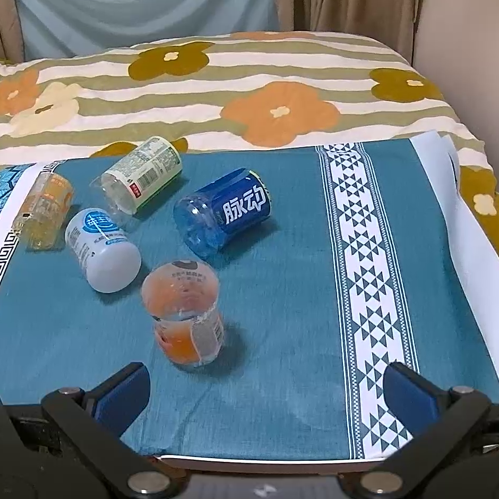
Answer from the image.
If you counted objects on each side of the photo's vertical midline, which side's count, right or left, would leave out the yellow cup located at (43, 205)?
Right
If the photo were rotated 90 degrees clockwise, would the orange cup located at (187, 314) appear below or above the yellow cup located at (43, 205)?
Below
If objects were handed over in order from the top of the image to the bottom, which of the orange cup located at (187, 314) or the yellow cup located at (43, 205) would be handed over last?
The orange cup
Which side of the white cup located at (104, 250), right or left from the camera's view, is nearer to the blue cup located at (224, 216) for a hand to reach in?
Right
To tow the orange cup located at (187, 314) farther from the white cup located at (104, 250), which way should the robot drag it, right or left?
Right
